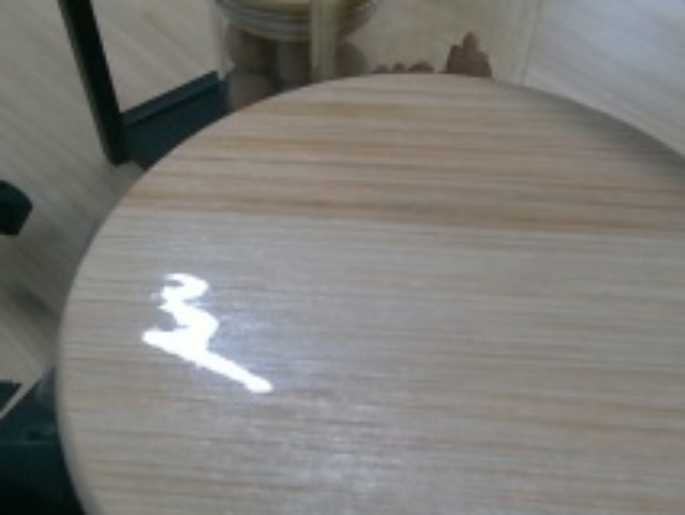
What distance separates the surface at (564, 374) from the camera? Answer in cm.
About 6.9 centimeters from the camera.
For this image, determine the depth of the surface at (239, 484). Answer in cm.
It's 6.2 centimeters away.
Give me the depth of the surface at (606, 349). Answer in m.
I'd estimate 0.070 meters.
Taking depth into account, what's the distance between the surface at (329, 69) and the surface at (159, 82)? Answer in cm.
19.2 centimeters or so.
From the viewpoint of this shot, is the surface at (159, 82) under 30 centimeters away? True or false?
false
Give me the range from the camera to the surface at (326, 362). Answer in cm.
Around 6.9 centimeters.
